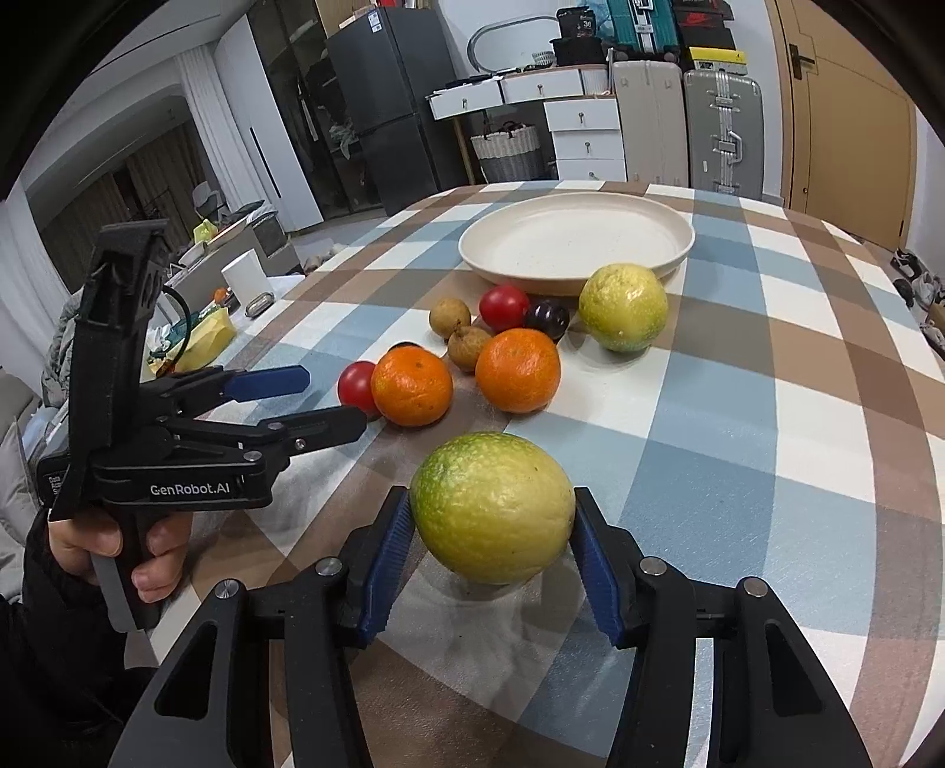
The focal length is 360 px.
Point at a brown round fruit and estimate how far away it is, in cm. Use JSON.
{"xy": [464, 348], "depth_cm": 21.3}
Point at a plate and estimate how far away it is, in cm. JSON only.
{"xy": [546, 244], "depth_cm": 33.1}
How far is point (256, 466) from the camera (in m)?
0.11
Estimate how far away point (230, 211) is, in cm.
271.4
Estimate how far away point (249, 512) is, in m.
0.19
